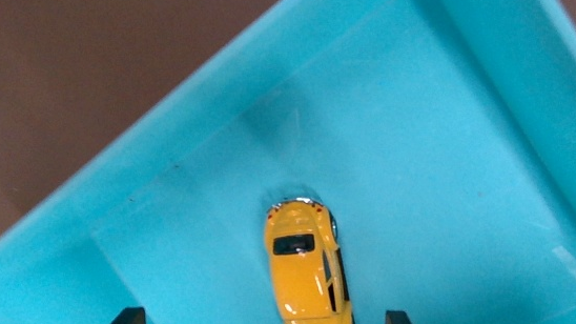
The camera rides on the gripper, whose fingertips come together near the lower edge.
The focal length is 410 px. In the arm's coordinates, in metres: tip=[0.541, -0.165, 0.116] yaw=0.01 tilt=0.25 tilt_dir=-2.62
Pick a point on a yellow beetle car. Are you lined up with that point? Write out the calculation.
Yellow beetle car: at (309, 276)
Spot straight below the gripper: (303, 245)
Offset right in the picture ≈ 0.004 m
Offset up in the picture ≈ -0.018 m
Picture right, in the arm's axes = (cos(yaw), sin(yaw)) = (cos(0.01), sin(0.01)) = (1.000, 0.010)
Picture up, in the arm's axes = (-sin(yaw), cos(yaw)) = (-0.010, 1.000)
Move = offset right * picture right + offset up * picture up = 0.004 * (1.000, 0.010) + (-0.018) * (-0.010, 1.000) = (0.004, -0.018) m
Goal = tip + move = (0.541, -0.165) + (0.004, -0.018) = (0.545, -0.183) m
Length of the move = sqrt(0.004^2 + (-0.018)^2) = 0.018 m
Lined up (within 0.02 m)? 0.018 < 0.02, so yes
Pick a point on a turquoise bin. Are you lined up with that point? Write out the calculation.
Turquoise bin: at (504, 179)
Spot straight below the gripper: (303, 245)
Offset right in the picture ≈ 0.114 m
Offset up in the picture ≈ 0.034 m
Picture right, in the arm's axes = (cos(yaw), sin(yaw)) = (cos(0.01), sin(0.01)) = (1.000, 0.010)
Picture up, in the arm's axes = (-sin(yaw), cos(yaw)) = (-0.010, 1.000)
Move = offset right * picture right + offset up * picture up = 0.114 * (1.000, 0.010) + 0.034 * (-0.010, 1.000) = (0.114, 0.035) m
Goal = tip + move = (0.541, -0.165) + (0.114, 0.035) = (0.655, -0.130) m
Length of the move = sqrt(0.114^2 + 0.035^2) = 0.119 m
Lined up (within 0.02 m)? 0.119 >= 0.02, so no
